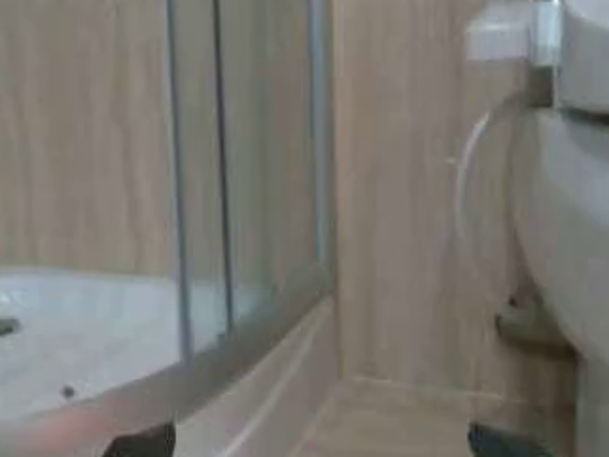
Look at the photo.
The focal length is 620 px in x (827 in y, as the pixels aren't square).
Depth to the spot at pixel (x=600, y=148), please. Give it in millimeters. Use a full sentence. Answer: Relative to the camera, the spot at pixel (x=600, y=148) sits at a depth of 496 millimeters.
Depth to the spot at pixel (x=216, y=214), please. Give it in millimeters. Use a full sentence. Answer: Relative to the camera, the spot at pixel (x=216, y=214) sits at a depth of 845 millimeters.
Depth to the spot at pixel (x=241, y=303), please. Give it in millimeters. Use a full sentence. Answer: Relative to the camera, the spot at pixel (x=241, y=303) sits at a depth of 902 millimeters.
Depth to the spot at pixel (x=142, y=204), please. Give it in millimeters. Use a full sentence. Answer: Relative to the camera, the spot at pixel (x=142, y=204) sits at a depth of 1317 millimeters.
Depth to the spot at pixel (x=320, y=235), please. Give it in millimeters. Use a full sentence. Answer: Relative to the camera, the spot at pixel (x=320, y=235) sits at a depth of 1196 millimeters.
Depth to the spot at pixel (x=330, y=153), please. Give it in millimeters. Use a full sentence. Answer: Relative to the camera, the spot at pixel (x=330, y=153) sits at a depth of 1189 millimeters.
